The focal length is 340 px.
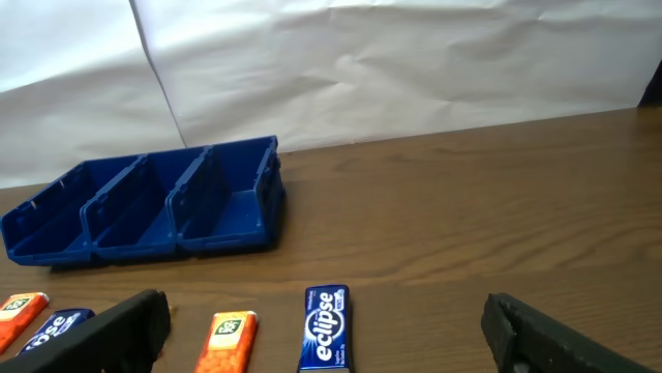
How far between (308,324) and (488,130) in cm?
49.1

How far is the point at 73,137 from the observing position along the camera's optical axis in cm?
61.1

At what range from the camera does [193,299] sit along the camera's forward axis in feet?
1.11

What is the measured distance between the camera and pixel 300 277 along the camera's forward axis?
346 mm

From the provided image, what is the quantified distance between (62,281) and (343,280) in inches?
13.14

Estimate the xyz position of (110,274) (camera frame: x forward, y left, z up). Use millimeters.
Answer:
(393, 256, -98)

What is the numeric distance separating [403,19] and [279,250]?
382 millimetres

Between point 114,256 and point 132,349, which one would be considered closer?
point 132,349

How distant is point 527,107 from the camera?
0.59m

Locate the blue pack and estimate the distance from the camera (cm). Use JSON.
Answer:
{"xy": [325, 326], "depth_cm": 25.7}

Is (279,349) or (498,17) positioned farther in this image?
(498,17)

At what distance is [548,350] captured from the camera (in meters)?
0.07

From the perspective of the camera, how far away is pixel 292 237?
40.4 centimetres

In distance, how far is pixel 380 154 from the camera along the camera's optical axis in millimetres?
567

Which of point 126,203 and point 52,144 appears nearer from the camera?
point 126,203

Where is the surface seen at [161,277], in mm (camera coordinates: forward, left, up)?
(376, 186, -97)

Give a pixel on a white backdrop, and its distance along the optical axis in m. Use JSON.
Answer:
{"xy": [393, 62], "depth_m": 0.536}

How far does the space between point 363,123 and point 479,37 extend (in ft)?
0.73

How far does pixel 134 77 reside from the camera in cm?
54.9
